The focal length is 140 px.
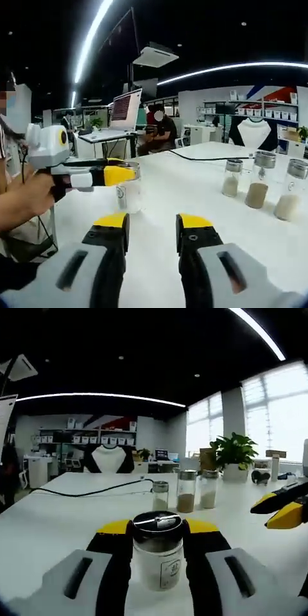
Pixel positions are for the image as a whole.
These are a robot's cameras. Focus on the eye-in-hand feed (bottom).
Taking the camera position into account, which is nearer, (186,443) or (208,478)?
(208,478)

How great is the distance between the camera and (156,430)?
5.615 meters

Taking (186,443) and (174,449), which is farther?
(174,449)

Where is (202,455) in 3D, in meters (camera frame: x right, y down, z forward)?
(0.443, -0.056, 1.183)

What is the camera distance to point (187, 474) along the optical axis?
372mm

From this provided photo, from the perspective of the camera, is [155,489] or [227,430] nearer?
[155,489]

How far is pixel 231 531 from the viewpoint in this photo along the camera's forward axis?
0.798 ft

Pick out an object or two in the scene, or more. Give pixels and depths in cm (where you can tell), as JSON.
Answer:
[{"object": "seasoning bottle", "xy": [158, 557], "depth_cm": 9.3}, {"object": "white counter", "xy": [32, 532]}]

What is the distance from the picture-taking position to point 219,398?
2.981m

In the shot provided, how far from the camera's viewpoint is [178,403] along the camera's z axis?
4.049 m

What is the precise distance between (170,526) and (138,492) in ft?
1.642

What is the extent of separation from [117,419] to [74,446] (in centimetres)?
206.8

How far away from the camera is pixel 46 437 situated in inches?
159.61

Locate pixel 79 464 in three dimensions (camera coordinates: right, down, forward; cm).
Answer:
(-262.9, 10.4, 423.8)

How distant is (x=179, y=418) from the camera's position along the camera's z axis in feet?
16.039

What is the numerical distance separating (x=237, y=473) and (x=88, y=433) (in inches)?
203.44

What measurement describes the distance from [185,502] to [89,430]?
17.037 feet

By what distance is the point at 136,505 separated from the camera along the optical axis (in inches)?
16.79
